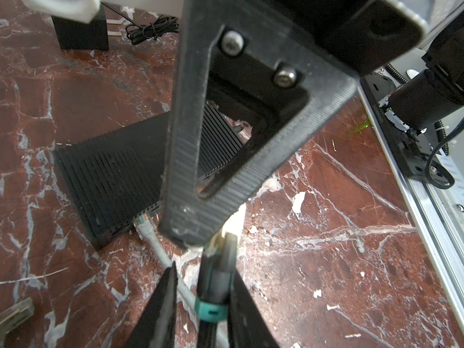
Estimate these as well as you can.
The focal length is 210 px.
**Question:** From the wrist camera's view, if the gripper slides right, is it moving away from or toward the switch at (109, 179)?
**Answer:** away from

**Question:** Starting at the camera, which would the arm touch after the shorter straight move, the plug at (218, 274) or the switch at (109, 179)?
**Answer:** the plug

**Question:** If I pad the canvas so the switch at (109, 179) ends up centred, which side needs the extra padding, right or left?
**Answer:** left

